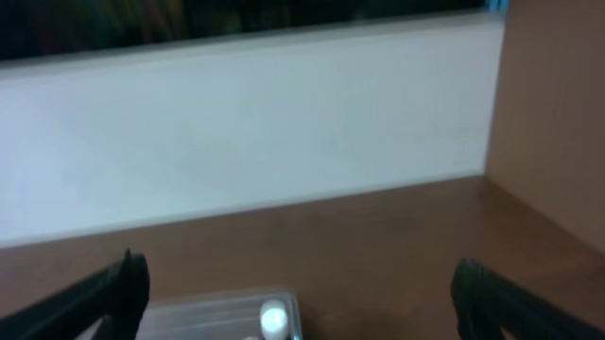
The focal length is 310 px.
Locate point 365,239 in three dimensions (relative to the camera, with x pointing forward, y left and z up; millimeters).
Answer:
(602, -129, -139)

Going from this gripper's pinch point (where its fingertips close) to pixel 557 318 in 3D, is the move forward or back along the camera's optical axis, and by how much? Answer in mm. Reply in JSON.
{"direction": "back", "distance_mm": 34}

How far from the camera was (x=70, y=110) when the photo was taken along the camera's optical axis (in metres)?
0.597

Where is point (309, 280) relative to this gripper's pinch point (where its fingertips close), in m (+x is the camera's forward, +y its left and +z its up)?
(0.426, -0.017, -0.154)

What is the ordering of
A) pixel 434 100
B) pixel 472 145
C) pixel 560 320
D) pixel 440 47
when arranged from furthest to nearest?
pixel 472 145
pixel 434 100
pixel 440 47
pixel 560 320

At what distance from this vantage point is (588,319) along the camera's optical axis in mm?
414

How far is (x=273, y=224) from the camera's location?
0.672m

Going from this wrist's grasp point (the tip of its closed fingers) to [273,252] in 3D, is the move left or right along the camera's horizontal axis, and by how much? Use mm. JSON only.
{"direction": "left", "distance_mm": 50}

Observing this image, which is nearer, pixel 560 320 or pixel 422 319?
pixel 560 320

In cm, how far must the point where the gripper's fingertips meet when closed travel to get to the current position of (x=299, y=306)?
41.8

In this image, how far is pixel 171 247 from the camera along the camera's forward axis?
24.71 inches

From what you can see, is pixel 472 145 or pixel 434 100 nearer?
pixel 434 100

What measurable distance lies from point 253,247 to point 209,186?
0.182 metres

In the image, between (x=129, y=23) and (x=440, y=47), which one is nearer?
(x=129, y=23)

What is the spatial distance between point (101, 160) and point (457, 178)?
836mm

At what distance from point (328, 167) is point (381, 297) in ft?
1.049

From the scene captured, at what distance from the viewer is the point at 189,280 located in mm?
544

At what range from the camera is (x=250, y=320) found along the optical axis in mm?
389

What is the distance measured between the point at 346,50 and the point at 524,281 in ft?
1.665

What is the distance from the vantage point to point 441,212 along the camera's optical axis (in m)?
0.661

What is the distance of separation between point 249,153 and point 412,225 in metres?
0.375

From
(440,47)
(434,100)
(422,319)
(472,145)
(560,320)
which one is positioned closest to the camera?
(560,320)

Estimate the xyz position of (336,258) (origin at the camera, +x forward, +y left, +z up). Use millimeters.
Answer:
(562, -67, -164)

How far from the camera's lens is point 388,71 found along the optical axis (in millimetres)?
643

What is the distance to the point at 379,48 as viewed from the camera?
0.621 m

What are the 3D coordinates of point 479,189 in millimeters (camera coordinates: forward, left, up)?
(730, -431, -49)

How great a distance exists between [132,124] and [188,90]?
137mm
